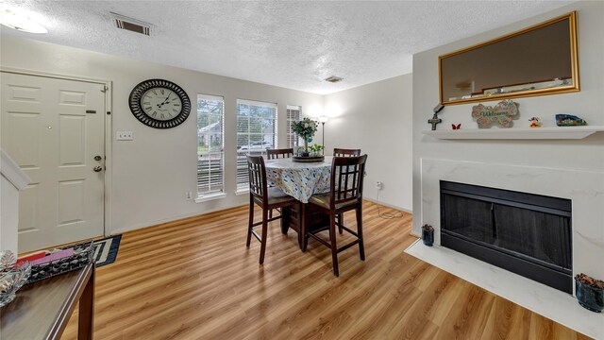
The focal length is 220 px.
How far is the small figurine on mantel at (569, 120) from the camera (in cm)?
168.7
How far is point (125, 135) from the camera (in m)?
2.89
